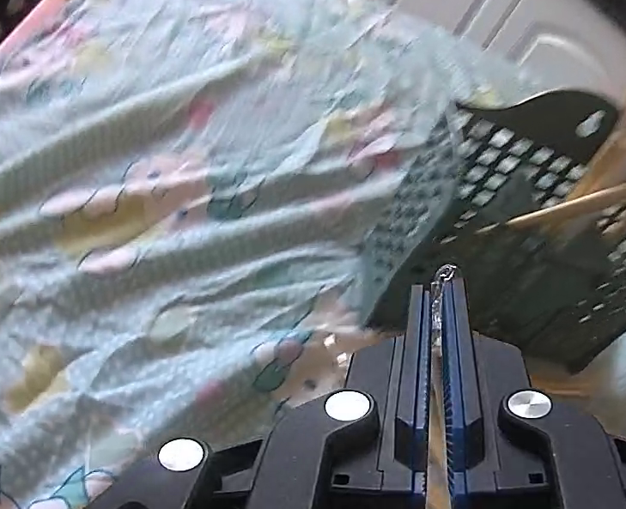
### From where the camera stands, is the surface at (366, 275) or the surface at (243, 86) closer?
The surface at (366, 275)

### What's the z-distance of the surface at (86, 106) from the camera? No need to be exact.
About 325 millimetres

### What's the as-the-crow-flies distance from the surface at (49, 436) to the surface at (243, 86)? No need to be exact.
About 301 millimetres

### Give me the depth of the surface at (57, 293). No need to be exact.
About 246 millimetres

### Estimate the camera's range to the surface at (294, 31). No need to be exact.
About 493 millimetres

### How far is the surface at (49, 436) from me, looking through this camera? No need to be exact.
About 201 millimetres

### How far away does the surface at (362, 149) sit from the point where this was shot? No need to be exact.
About 412 millimetres

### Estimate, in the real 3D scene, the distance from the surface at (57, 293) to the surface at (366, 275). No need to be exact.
About 183 millimetres

